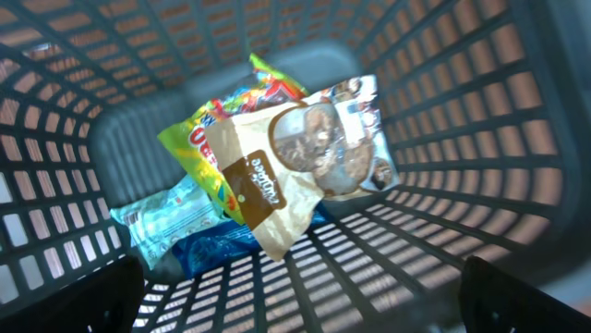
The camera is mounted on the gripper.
**Point <315, 262> and point <177, 31>: distance, in cm? Round it.**
about 25 centimetres

**Quick one: depth of point <161, 58>, in cm? Round it.**
about 31 centimetres

**Does point <315, 262> or point <122, 135> sit farther from the camera?**
point <122, 135>

**Next: point <177, 31> or point <283, 73>, which is closer to the camera?**
point <177, 31>

**Taking depth into account, what's the distance between point <546, 297> and point <161, 58>, in cm? Round it.**
about 34 centimetres

**What's the camera depth reading for point <546, 297>, in cm? Round it.**
about 7 centimetres

